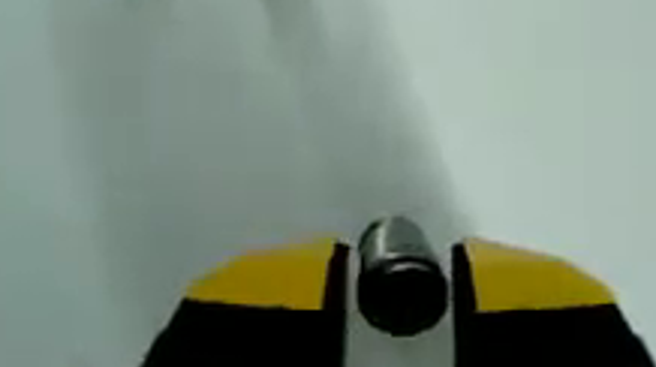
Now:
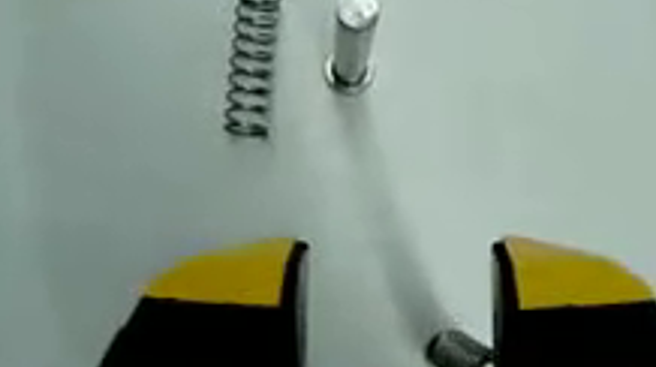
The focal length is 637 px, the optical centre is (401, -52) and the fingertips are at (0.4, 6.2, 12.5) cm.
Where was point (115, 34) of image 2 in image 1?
out of view
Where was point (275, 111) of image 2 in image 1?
out of view
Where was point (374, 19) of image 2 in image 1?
out of view
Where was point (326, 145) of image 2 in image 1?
out of view
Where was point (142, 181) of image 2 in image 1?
[28, 30]
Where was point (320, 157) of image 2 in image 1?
out of view
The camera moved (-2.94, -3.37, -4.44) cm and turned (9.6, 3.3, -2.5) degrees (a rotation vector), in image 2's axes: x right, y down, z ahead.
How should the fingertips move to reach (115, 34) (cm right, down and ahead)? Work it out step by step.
In image 1: out of view, so can't triangulate
Depth: about 21.2 cm
Right of the camera: about -10.3 cm
Down from the camera: about 3.1 cm
From the fingertips = (right, down, depth) - fingertips = (-10.3, 3.1, 21.2) - (0.4, 6.2, 12.5) = (-10.7, -3.1, 8.7) cm
Between the fingers? no
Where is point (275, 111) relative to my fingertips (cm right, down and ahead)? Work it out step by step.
In image 1: out of view, so can't triangulate
Depth: about 20.8 cm
Right of the camera: about -4.3 cm
Down from the camera: about 5.5 cm
From the fingertips = (right, down, depth) - fingertips = (-4.3, 5.5, 20.8) - (0.4, 6.2, 12.5) = (-4.7, -0.7, 8.3) cm
Between the fingers? no
